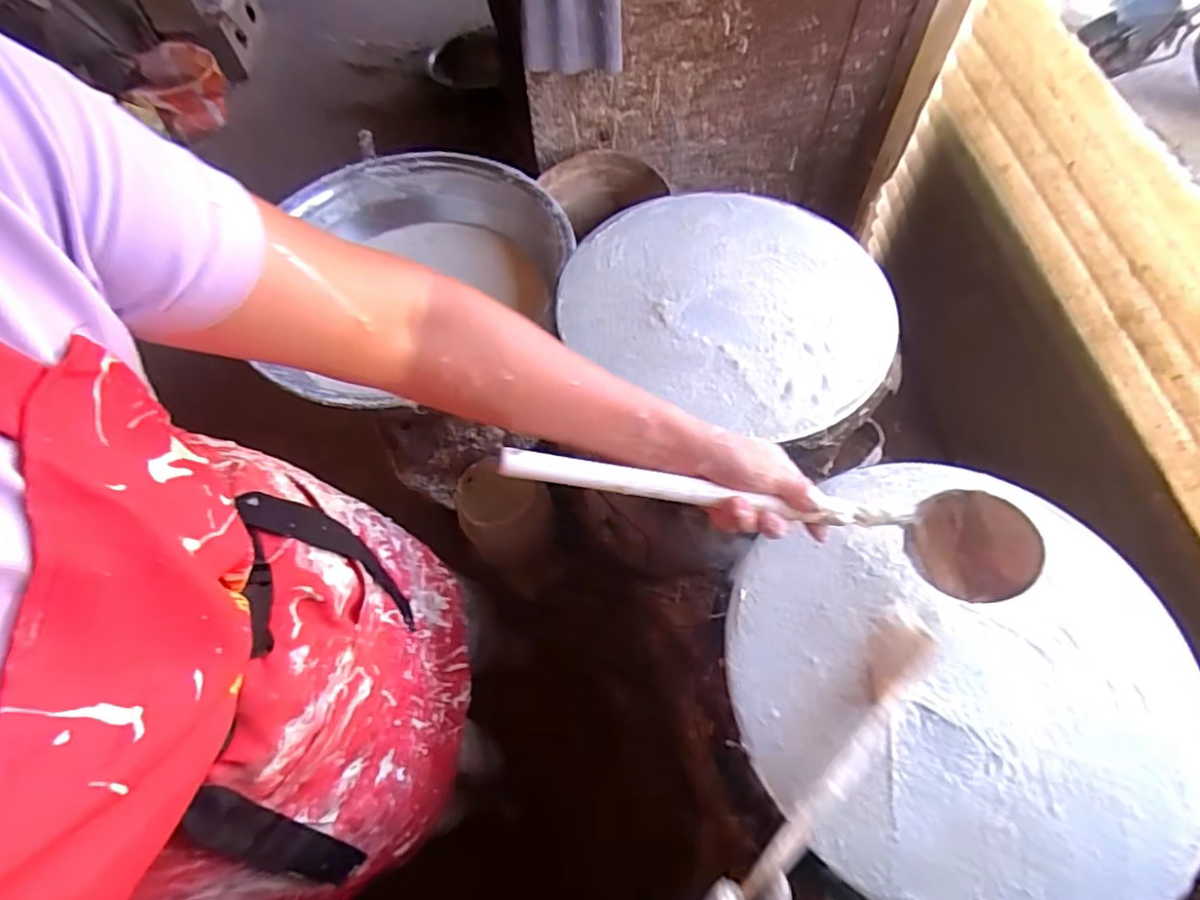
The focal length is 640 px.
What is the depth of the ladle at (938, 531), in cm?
47.5
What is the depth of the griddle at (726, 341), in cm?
72.7
